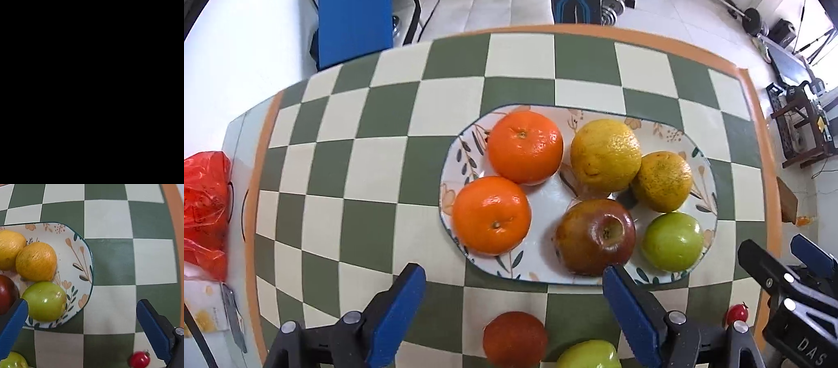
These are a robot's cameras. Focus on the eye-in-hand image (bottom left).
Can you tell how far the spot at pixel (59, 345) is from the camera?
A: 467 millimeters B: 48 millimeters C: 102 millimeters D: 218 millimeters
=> D
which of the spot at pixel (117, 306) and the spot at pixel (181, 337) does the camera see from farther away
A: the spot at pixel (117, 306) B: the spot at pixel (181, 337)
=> A
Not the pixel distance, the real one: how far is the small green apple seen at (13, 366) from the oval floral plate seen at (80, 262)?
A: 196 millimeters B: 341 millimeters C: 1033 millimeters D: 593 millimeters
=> A
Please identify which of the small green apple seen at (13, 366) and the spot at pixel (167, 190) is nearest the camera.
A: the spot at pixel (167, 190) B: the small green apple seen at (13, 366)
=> B
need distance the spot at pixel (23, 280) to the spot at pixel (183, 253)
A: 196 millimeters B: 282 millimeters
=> B
